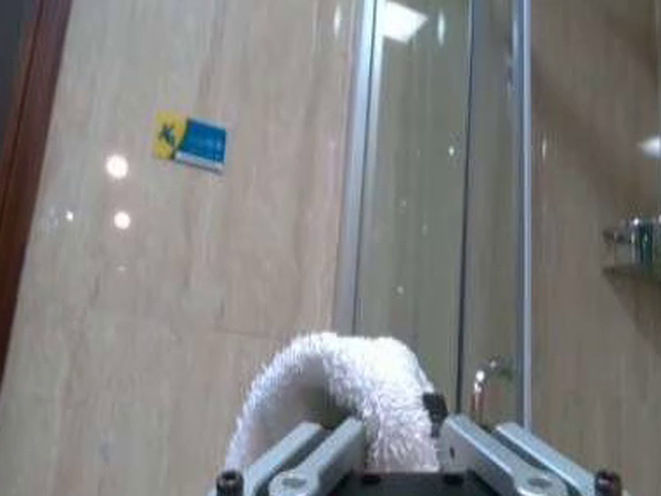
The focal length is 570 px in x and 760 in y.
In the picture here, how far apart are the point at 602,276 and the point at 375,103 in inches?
24.51

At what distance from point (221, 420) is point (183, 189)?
0.293 metres

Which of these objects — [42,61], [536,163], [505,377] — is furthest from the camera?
[536,163]

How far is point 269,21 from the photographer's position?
106.0 cm

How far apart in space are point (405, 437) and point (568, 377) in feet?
3.713

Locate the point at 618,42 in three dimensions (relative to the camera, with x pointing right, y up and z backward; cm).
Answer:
(73.4, 39.2, -136.5)

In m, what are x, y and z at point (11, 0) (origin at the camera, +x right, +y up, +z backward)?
(-0.556, 0.326, -1.013)

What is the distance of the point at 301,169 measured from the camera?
1.036 meters

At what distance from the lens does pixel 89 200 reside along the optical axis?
36.10 inches

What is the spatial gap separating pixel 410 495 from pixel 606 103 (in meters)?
1.389

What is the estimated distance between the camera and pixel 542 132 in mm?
1245

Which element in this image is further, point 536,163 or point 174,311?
point 536,163

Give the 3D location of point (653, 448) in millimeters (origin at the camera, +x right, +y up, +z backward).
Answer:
(725, -337, -1218)

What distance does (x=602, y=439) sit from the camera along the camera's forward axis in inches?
46.49

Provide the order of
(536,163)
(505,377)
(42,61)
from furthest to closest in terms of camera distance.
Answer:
(536,163) > (42,61) > (505,377)

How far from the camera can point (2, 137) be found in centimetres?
89.3

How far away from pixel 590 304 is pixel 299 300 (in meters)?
0.678

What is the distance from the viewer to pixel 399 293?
884 millimetres

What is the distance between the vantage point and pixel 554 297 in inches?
47.06

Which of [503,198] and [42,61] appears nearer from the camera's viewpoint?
[503,198]

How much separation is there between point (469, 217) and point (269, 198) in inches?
16.78

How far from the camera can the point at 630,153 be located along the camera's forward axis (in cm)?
132.7

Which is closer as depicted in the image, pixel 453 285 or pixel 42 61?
pixel 453 285
